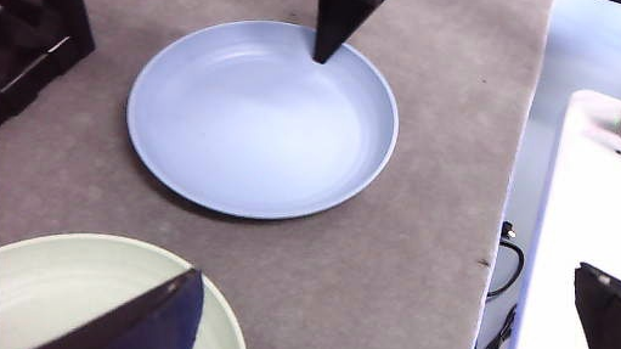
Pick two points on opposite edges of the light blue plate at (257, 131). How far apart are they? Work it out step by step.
Real size ≈ 20.3 cm
Edges: (128, 119), (397, 119)
Apparent size = 397 − 128 = 269 px
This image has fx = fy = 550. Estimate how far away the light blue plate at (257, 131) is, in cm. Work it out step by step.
Depth = focal length × real size ÷ apparent size = 550 × 20.3 ÷ 269 = 41.5 cm
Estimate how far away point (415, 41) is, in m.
0.55
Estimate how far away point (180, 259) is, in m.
0.33
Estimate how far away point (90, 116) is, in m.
0.42
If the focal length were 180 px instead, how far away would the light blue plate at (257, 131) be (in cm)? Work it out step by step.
Depth = focal length × real size ÷ apparent size = 180 × 20.3 ÷ 269 = 13.6 cm
